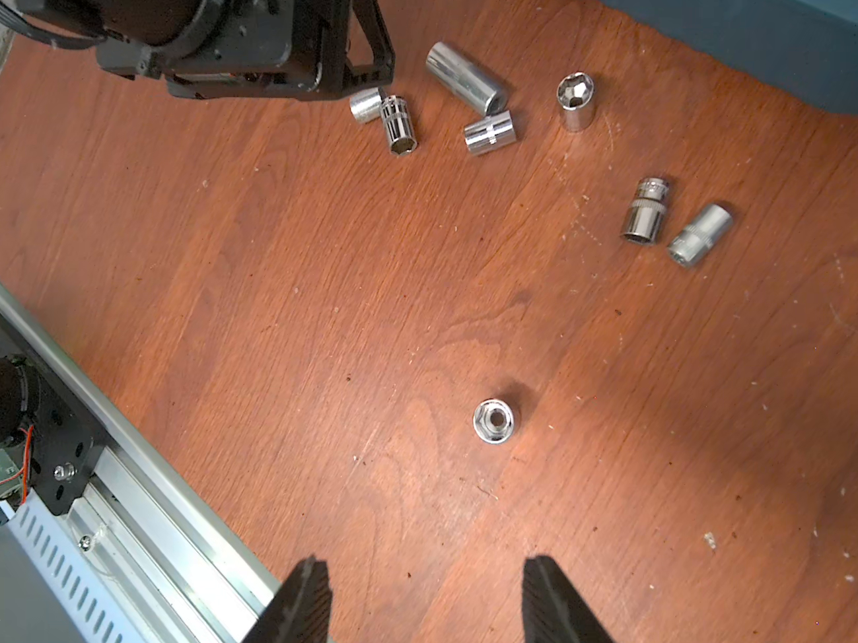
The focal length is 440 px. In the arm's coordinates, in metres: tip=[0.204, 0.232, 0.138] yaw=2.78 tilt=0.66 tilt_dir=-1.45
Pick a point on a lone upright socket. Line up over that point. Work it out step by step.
Lone upright socket: at (493, 420)
Going straight down, the gripper lands at: (525, 477)
Error right in the picture ≈ -0.014 m
Error up in the picture ≈ 0.025 m
Picture right, in the arm's axes = (cos(yaw), sin(yaw)) = (cos(2.78), sin(2.78)) = (-0.935, 0.354)
Picture up, in the arm's axes = (-sin(yaw), cos(yaw)) = (-0.354, -0.935)
Move = error right × picture right + error up × picture up = -0.014 × (-0.935, 0.354) + 0.025 × (-0.354, -0.935) = (0.004, -0.028) m
Target = tip + move = (0.204, 0.232) + (0.004, -0.028) = (0.208, 0.204) m
Distance to move = √(0.004² + (-0.028)²) = 0.028 m
Lined up to begin with (within 0.02 m)? 0.028 ≥ 0.02, so no
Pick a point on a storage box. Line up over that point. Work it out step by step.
Storage box: at (775, 26)
Going straight down, the gripper lands at: (525, 477)
Error right in the picture ≈ 0.096 m
Error up in the picture ≈ 0.157 m
Picture right, in the arm's axes = (cos(yaw), sin(yaw)) = (cos(2.78), sin(2.78)) = (-0.935, 0.354)
Picture up, in the arm's axes = (-sin(yaw), cos(yaw)) = (-0.354, -0.935)
Move = error right × picture right + error up × picture up = 0.096 × (-0.935, 0.354) + 0.157 × (-0.354, -0.935) = (-0.145, -0.113) m
Target = tip + move = (0.204, 0.232) + (-0.145, -0.113) = (0.059, 0.119) m
Distance to move = √((-0.145)² + (-0.113)²) = 0.184 m
Lined up to begin with (within 0.02 m)? 0.184 ≥ 0.02, so no
